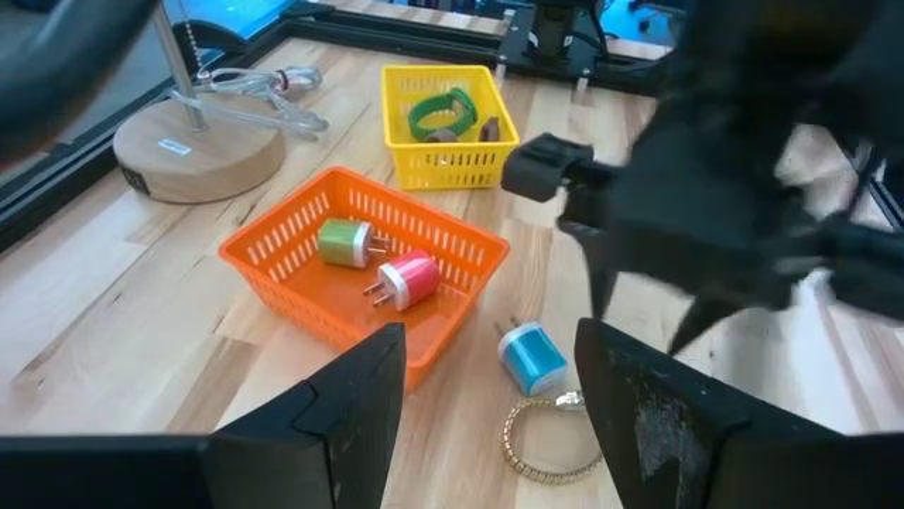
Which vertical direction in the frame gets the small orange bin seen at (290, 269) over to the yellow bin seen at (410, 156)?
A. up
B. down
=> A
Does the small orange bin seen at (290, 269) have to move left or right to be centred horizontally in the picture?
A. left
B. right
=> B
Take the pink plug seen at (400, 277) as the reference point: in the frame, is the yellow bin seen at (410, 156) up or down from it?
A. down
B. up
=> B
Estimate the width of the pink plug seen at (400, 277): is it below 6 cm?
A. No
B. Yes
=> B
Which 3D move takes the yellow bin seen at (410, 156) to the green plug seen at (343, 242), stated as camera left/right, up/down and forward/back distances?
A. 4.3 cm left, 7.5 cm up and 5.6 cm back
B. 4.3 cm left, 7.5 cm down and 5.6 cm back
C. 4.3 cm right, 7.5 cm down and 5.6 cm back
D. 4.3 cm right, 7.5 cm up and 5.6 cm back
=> B
